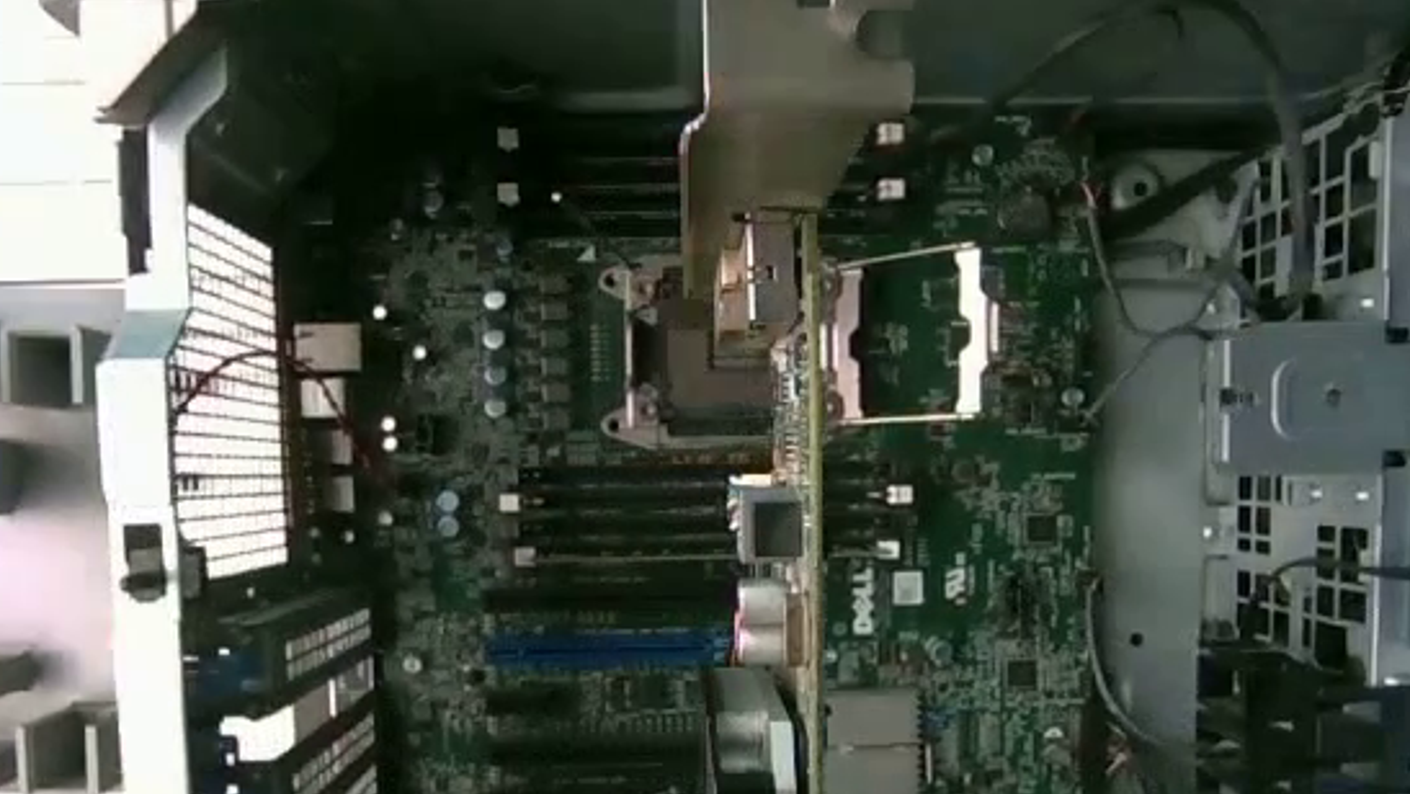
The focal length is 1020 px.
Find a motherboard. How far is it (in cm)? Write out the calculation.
Location: (563, 460)
Edges: (365, 519), (1088, 471)
Span in the image = √((1088 − 365)² + (519 − 471)²) = 725 px
Actual span ≈ 28.7 cm
Depth = focal length × actual span ÷ span in the image = 1020 × 28.7 ÷ 725 = 40.4 cm
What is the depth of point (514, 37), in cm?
33.2
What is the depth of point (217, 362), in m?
0.312
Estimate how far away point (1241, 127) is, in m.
0.405
